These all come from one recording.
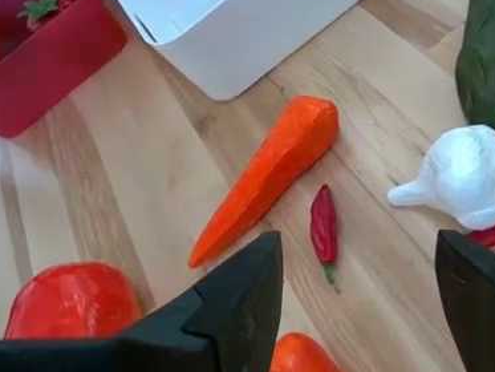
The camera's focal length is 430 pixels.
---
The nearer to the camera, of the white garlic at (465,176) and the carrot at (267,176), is the white garlic.
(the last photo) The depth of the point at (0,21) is 53.7 cm.
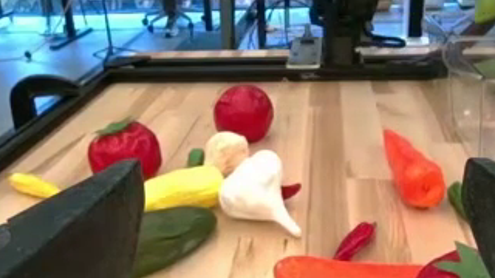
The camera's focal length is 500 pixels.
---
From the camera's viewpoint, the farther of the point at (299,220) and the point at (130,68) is the point at (130,68).
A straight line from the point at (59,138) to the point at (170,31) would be 350.0 cm long.
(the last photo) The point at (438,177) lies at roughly 42.1 cm from the camera.
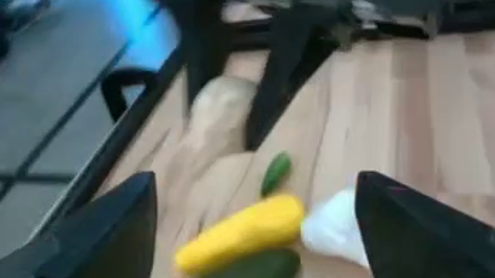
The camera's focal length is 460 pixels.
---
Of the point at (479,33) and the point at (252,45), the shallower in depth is the point at (479,33).
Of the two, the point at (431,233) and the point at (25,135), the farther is the point at (25,135).
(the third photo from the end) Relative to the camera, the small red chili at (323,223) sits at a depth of 26.9 cm.
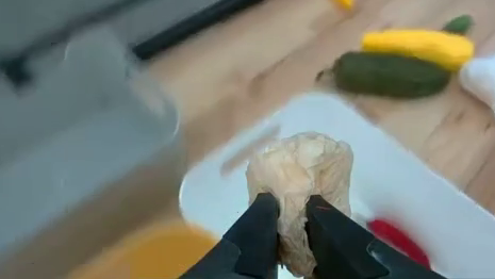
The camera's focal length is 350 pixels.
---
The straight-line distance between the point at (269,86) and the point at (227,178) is 16.0 cm.
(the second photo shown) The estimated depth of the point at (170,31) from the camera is 398.6 cm.
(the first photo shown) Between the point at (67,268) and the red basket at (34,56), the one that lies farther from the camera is the red basket at (34,56).
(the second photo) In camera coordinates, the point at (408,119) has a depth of 59.7 cm.
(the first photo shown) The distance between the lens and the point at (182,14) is 43.4 cm.
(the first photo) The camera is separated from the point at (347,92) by 32.0 cm.
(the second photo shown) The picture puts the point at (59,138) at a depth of 61.6 cm.
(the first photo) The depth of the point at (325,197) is 27.9 cm.
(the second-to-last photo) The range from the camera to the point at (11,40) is 373.5 cm.
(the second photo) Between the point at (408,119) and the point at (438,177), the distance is 18.8 cm.
